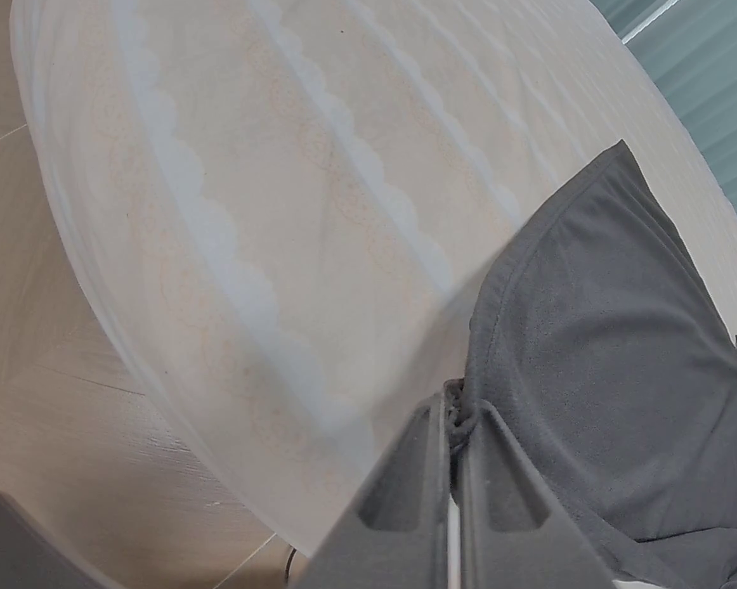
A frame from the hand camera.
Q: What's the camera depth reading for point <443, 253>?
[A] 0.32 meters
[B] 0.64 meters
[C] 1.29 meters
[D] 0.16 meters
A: [D]
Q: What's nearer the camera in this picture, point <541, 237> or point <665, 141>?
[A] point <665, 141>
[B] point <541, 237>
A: [B]
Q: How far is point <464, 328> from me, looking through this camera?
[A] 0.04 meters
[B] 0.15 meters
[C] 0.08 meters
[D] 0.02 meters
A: [B]
